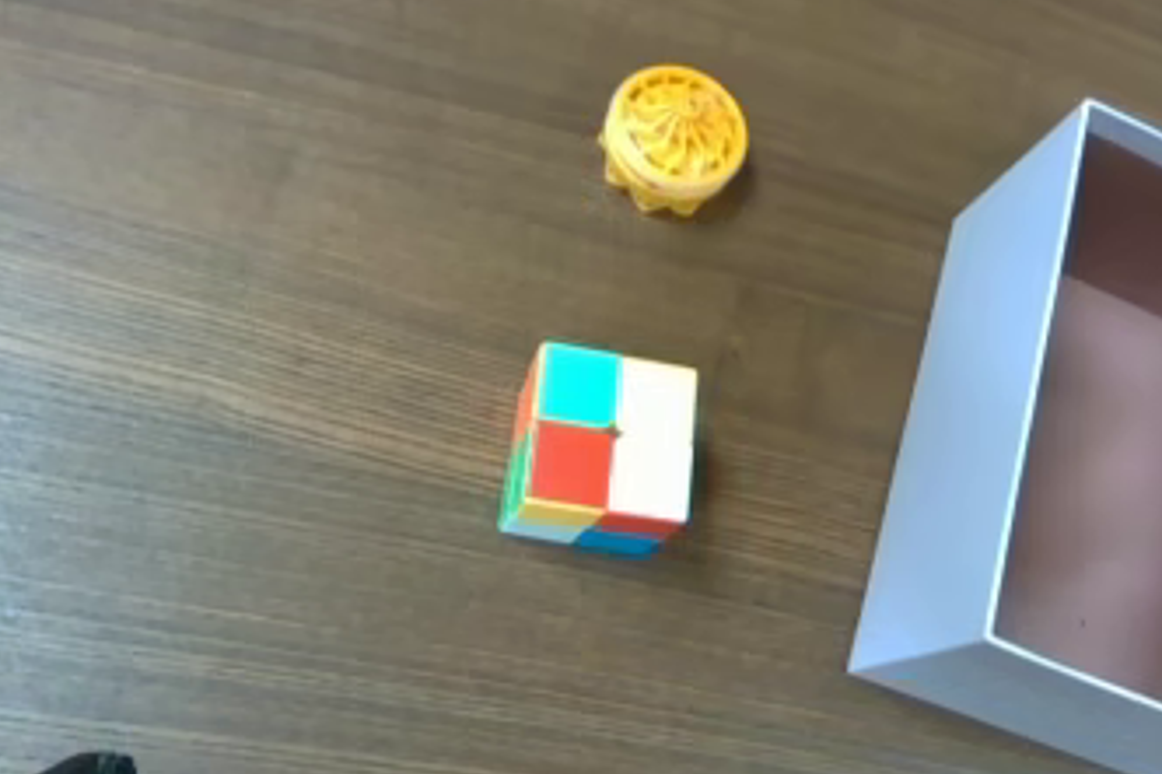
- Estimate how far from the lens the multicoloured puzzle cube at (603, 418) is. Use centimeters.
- 33.8 cm
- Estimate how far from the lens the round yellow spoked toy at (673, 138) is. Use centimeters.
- 40.7 cm
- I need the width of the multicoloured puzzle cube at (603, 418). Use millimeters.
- 53 mm
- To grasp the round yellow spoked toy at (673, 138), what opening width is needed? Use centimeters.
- 5.2 cm
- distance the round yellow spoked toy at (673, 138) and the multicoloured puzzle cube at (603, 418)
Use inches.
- 4.8 in
